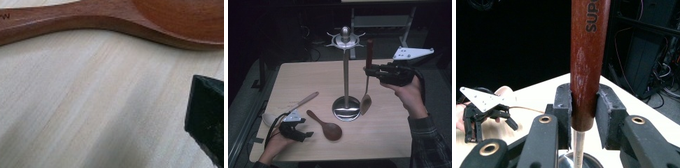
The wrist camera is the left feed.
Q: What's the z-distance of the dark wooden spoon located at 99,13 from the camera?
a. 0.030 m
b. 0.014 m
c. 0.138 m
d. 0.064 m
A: c
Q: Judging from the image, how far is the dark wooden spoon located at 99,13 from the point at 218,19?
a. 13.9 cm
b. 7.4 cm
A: b
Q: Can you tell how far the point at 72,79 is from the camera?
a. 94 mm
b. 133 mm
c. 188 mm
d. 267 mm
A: b
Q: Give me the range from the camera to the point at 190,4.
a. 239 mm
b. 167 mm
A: b
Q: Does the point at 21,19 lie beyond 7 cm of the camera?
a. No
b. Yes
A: b
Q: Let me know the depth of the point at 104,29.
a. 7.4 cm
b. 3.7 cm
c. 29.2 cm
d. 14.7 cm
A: d
